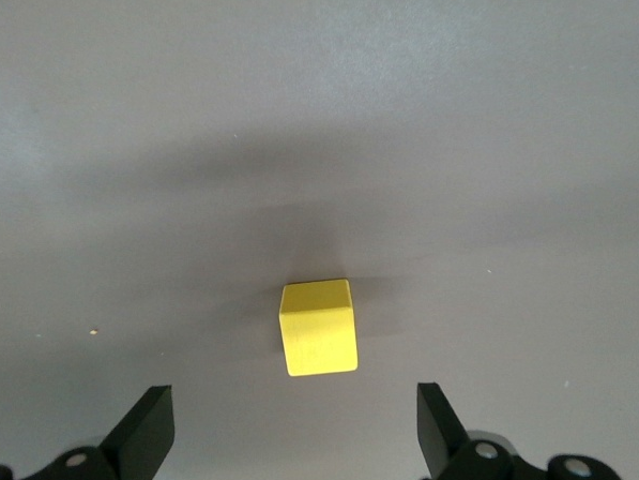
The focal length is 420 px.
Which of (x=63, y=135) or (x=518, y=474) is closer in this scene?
(x=518, y=474)

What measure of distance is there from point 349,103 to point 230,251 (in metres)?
0.136

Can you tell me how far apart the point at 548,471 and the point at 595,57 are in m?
0.271

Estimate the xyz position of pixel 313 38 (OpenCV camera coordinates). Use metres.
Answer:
(-0.004, -0.129, 0.263)

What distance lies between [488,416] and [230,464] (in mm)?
235

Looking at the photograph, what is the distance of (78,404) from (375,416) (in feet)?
0.844

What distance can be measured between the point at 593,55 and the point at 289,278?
0.255m

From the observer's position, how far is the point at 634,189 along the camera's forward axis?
11.47 inches

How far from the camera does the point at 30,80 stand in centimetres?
27.4

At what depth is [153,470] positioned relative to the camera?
0.132 metres

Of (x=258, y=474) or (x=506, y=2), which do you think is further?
(x=258, y=474)

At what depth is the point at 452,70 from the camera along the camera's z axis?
0.881 feet

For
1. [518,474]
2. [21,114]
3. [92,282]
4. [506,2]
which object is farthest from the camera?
[92,282]

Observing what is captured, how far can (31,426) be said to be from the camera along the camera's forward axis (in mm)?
365

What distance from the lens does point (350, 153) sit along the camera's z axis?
287mm

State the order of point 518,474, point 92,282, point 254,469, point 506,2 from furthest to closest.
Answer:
point 254,469 → point 92,282 → point 506,2 → point 518,474

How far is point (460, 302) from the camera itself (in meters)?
0.322

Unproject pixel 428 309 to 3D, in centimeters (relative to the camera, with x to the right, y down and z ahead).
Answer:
(8.6, 5.4, 32.4)

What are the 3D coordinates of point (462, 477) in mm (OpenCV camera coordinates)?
(33, 54, 93)

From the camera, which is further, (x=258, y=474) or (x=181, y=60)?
(x=258, y=474)

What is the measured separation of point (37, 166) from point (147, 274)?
0.106 m

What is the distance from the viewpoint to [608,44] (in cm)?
26.2

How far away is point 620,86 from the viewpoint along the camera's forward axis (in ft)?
0.885
